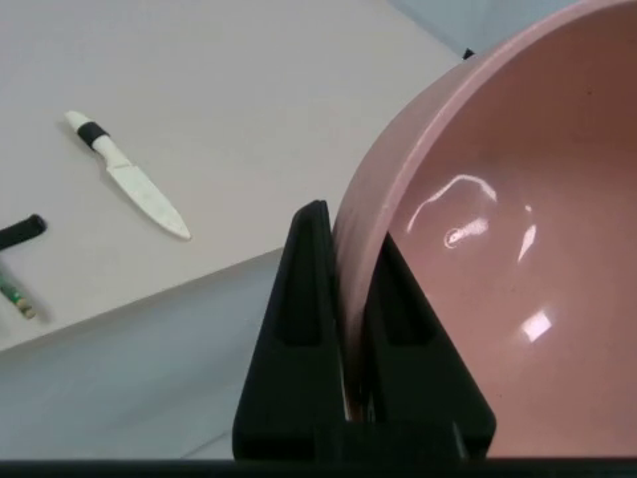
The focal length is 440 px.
How far does the camera sit from the surface at (483, 234) in millimeters? Reply in plain English. The range from the camera to the surface at (483, 234) is 173mm.
What's the z-distance of the black utensil at pixel (12, 235) from the camera in millimeters? Reply in plain English. In this image, the depth of the black utensil at pixel (12, 235) is roughly 348mm.
How big is the depth gap between the surface at (292, 159) and the surface at (628, 347) in millimeters? Reply in plain English. Behind the surface at (628, 347), at a greater camera distance, sits the surface at (292, 159), by 337mm.
The white knife at pixel (129, 173) vs the surface at (524, 302): how much deeper into the scene is the first in millimeters? Reply in plain English. Depth-wise, the white knife at pixel (129, 173) exceeds the surface at (524, 302) by 237mm.
If you measured from the camera, would the surface at (597, 202) or the surface at (159, 234) be closer? Reply in plain English. Of the surface at (597, 202) and the surface at (159, 234), nearest the camera position is the surface at (597, 202).
What's the depth to the surface at (256, 244) in millimeters? Reply in plain English. From the look of it, the surface at (256, 244) is 411mm from the camera.
Tell me the distance between the black utensil at pixel (12, 235) and the white knife at pixel (129, 173). I need it in millimeters. Reply in plain English. distance from the black utensil at pixel (12, 235) to the white knife at pixel (129, 173) is roughly 114mm
